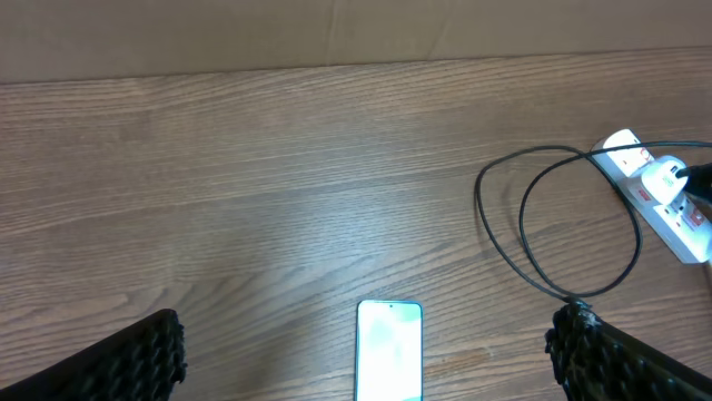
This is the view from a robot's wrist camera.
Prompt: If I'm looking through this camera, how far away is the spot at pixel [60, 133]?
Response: about 40.7cm

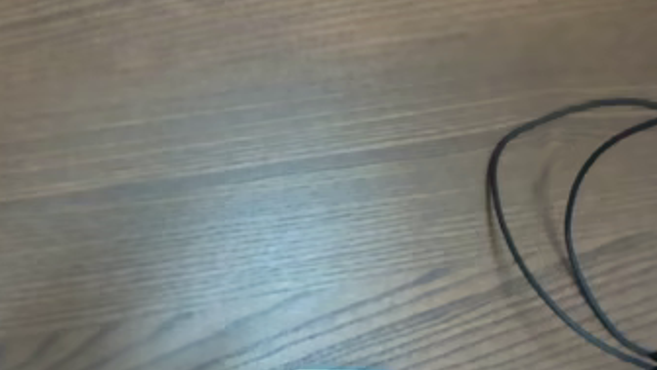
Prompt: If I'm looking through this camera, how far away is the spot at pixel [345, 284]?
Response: about 44.6cm

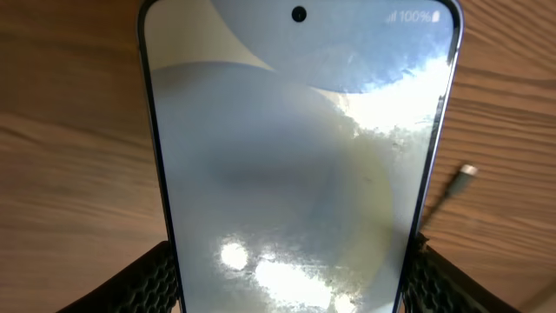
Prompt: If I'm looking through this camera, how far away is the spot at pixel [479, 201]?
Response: about 25.8cm

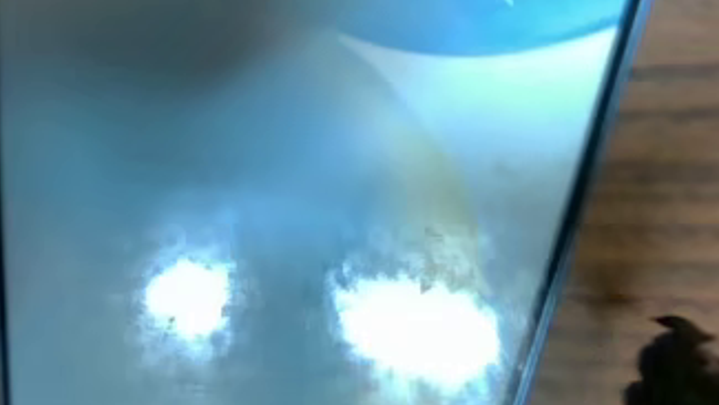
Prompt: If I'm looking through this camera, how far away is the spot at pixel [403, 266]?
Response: about 10.3cm

